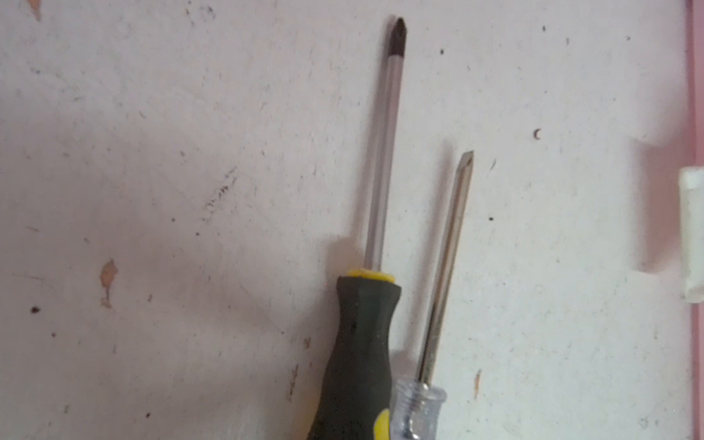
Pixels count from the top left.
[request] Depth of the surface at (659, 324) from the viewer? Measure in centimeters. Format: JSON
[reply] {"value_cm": 20.1}
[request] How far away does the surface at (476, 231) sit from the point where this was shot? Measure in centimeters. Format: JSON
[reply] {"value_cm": 15.7}
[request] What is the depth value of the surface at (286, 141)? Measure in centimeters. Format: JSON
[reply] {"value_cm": 12.7}
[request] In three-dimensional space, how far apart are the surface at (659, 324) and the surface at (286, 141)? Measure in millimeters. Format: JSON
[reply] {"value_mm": 181}
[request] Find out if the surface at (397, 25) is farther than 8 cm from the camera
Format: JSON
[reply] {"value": true}
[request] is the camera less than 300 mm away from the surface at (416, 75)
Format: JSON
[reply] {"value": true}
